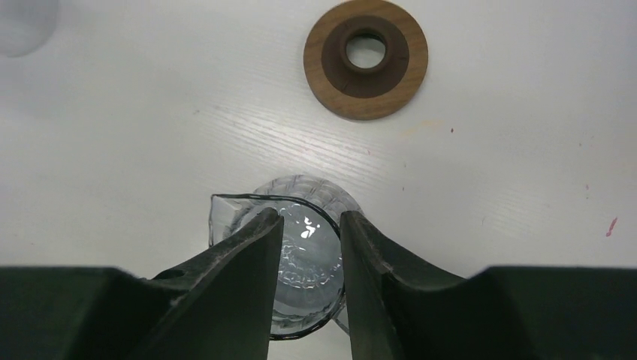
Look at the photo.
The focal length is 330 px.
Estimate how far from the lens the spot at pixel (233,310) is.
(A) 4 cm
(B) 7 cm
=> B
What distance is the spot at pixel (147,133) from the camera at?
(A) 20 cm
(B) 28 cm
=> B
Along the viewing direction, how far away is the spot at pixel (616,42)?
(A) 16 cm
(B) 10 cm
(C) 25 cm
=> C
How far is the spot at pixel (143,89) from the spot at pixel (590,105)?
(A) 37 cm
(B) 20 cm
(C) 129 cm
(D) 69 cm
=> A
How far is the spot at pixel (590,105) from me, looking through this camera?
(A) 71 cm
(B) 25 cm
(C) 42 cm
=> B
